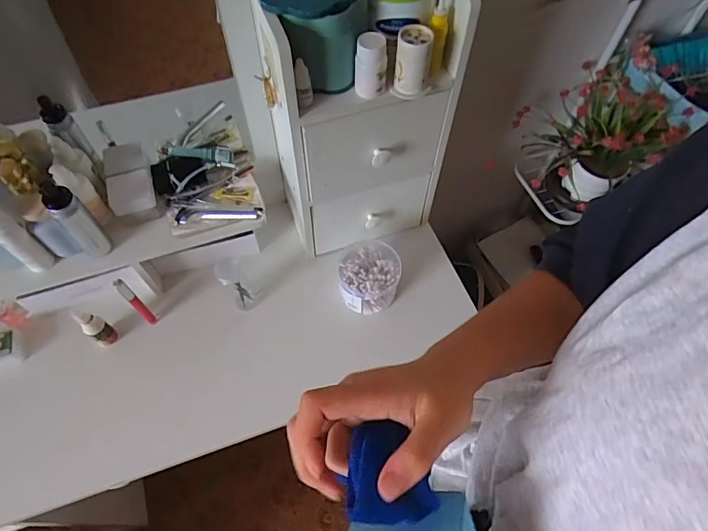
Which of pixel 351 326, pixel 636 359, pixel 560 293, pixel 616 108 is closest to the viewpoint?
pixel 636 359

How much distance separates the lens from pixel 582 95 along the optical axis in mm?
908

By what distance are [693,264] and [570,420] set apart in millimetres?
105

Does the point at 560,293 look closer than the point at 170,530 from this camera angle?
Yes

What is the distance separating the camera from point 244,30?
547mm

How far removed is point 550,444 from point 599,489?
0.04 m

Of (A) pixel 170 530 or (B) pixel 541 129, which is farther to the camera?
(A) pixel 170 530

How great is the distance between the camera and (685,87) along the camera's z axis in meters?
0.84

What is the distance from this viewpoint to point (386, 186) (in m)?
0.70

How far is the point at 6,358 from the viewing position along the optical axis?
691 mm

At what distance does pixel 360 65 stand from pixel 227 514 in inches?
46.96

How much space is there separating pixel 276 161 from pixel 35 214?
1.173ft

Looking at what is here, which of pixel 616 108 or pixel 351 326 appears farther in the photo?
pixel 616 108

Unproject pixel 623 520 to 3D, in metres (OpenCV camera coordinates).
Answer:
(0.129, 0.122, 0.217)

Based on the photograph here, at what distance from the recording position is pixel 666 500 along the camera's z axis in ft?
0.66

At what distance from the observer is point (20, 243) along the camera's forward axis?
1.963ft

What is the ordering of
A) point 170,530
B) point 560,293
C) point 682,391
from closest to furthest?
point 682,391 → point 560,293 → point 170,530

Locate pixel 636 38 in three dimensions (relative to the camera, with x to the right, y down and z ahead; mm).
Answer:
(540, -435, 862)

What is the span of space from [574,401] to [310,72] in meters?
0.44

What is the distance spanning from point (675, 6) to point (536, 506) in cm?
98.1

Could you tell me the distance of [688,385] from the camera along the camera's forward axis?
207 millimetres

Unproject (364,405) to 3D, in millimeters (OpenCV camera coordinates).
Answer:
(6, 80, 259)

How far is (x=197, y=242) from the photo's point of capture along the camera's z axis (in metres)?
0.69
